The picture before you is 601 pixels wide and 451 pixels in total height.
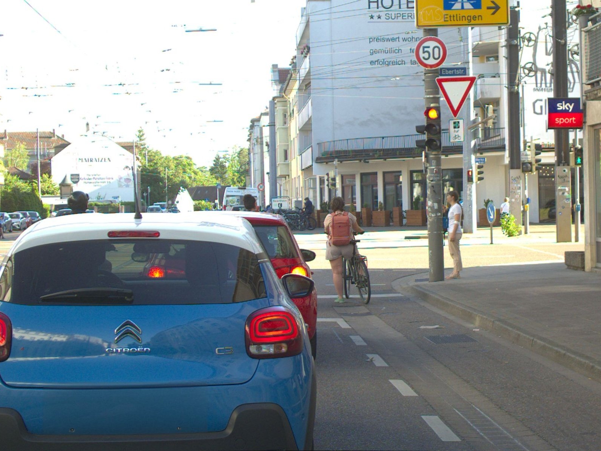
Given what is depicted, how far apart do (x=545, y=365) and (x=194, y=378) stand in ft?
23.0

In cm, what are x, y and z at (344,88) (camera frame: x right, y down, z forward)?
(255, -780, 7402)

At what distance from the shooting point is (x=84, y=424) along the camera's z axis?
18.1ft

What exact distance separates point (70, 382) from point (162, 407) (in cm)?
41

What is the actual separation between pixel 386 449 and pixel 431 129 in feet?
219

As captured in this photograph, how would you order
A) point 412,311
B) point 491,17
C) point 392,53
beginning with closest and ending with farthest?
point 412,311 < point 491,17 < point 392,53

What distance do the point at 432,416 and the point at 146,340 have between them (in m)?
4.27

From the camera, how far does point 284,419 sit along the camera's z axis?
5.63 meters

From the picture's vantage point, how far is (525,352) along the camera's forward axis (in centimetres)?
1312

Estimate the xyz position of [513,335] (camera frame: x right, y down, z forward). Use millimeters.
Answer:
(2384, 1227, 14380)

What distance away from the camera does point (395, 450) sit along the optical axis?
8.17 metres

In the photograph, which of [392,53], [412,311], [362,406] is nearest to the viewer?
[362,406]

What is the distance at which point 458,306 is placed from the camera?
18.2m

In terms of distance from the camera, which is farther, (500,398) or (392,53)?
(392,53)

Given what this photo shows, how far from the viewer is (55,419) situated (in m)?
5.53

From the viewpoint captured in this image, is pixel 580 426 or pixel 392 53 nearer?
pixel 580 426

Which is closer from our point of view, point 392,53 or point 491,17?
point 491,17

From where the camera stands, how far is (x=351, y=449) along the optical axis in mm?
8107

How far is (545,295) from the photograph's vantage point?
60.2 ft

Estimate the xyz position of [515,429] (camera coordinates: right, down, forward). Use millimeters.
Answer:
(1498, 1409, 8950)

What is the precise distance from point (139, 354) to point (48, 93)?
3929 cm

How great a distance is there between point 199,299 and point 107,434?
0.71 m

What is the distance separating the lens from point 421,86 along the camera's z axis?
7406 centimetres
